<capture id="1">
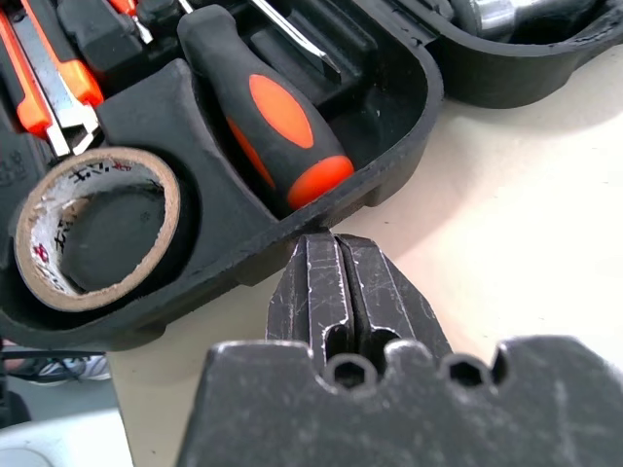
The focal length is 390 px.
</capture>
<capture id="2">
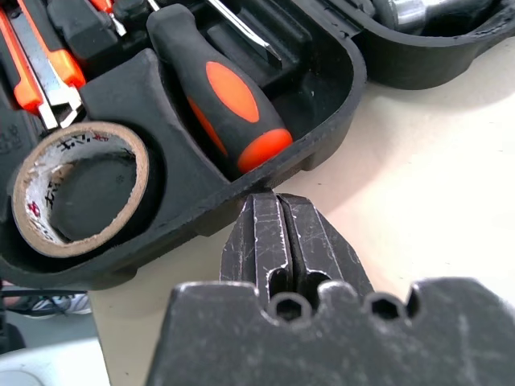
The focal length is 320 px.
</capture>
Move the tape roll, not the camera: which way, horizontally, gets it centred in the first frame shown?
right
